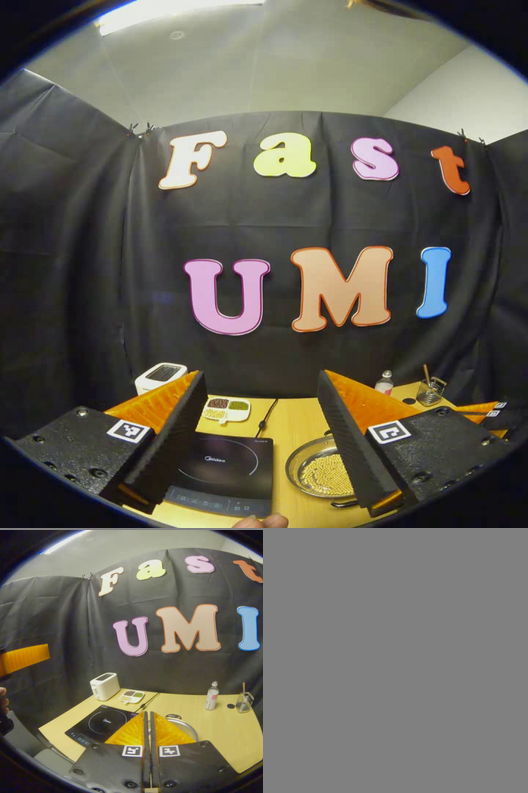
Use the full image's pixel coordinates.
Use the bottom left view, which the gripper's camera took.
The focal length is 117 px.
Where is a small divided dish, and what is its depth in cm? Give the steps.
Pixel: (132, 696)
Endpoints: (119, 697), (144, 697)
Size in the image = 144 - 119 = 25 px
True size ≈ 17.0 cm
Distance = focal length × true size / size in the image = 117 × 17.0 / 25 = 79.6 cm
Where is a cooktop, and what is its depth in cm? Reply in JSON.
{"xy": [99, 722], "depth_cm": 46.0}
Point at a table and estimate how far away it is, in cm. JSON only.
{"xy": [232, 734], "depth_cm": 33.5}
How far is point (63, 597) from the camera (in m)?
0.714
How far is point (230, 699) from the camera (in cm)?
61.3
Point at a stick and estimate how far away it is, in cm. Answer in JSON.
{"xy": [243, 688], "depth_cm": 51.1}
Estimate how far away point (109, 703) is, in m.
0.727
